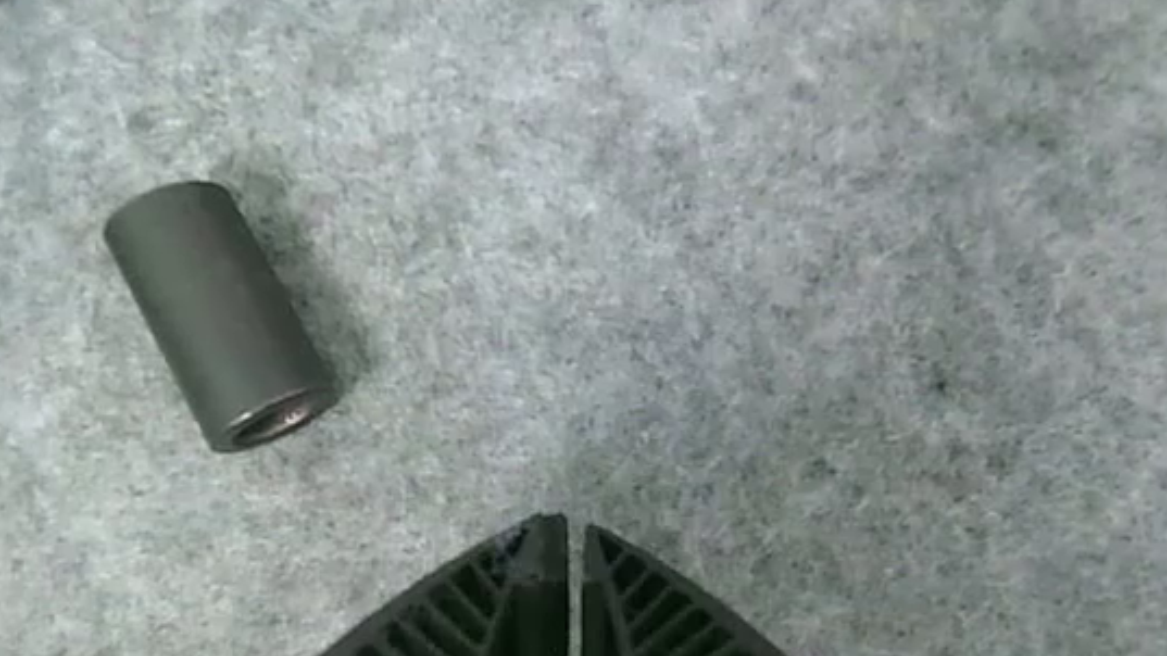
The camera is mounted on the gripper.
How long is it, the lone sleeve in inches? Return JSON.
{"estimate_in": 1.5}
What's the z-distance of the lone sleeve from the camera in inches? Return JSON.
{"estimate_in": 5.1}
